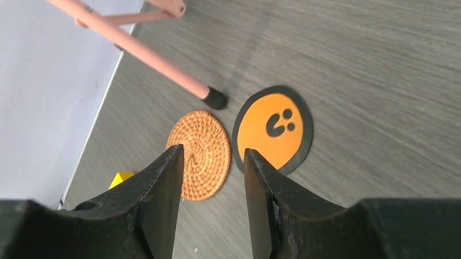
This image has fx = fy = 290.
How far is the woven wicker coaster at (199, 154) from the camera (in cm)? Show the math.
Actual size ≈ 9.8 cm
Opposite edges: (188, 112), (214, 195)
Size in pixels = √((214 - 188)² + (195 - 112)²) = 87 px
Distance from the camera = focal length × actual size / size in pixels = 290 × 9.8 / 87 = 32.7 cm
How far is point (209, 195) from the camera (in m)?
0.300
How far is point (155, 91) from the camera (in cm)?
39.2
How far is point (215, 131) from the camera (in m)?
0.307
